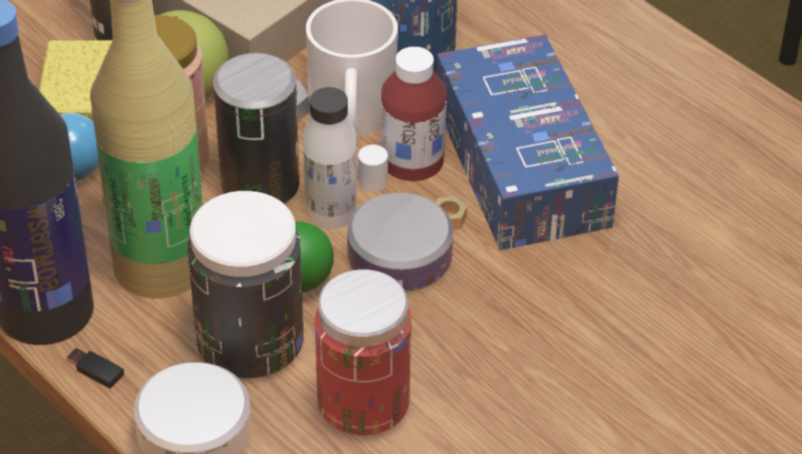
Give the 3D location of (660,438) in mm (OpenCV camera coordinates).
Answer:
(194, 158, 1483)

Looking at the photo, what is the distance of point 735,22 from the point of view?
3.219 meters

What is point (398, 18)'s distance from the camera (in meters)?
1.697

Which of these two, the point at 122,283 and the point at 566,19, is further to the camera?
the point at 566,19

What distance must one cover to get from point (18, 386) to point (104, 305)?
114.5cm

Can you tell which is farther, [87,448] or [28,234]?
[87,448]

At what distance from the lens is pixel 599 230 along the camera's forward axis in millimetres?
1632

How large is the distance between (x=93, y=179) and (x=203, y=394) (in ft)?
0.944

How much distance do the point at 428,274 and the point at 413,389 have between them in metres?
0.105

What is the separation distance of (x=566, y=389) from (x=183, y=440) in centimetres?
29.7

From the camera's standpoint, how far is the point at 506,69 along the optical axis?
5.513 ft

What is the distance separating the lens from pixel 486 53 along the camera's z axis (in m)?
1.695

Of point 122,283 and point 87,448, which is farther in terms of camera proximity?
point 87,448

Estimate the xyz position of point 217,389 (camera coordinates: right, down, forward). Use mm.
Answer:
(-136, 120, 1466)

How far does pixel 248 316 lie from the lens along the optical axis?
1.461 metres

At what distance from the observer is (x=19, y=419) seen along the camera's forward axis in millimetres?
2630

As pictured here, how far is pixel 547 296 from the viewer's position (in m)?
1.582
